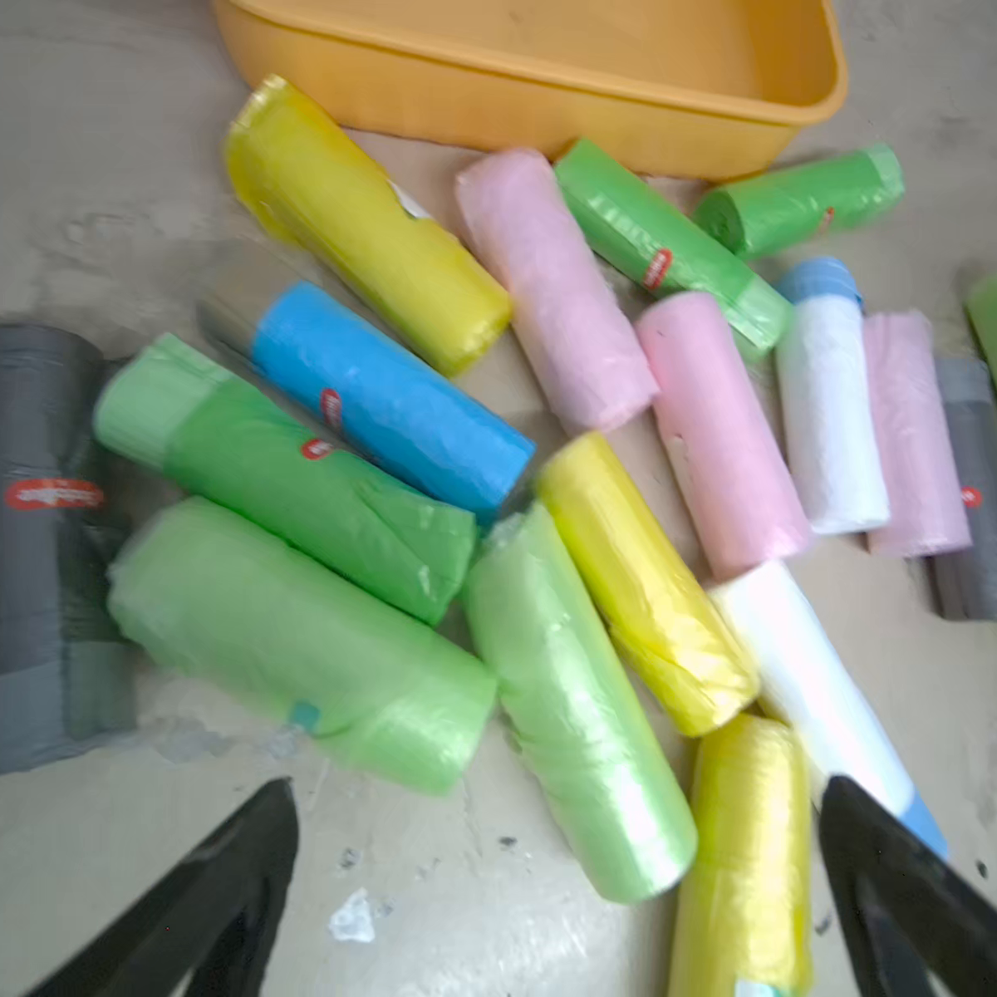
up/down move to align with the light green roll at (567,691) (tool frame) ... Down 7.5 cm
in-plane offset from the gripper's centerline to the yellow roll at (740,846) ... Right 7.2 cm and down 13.4 cm
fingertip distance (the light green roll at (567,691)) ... 12.1 cm
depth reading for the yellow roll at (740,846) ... 22.3 cm
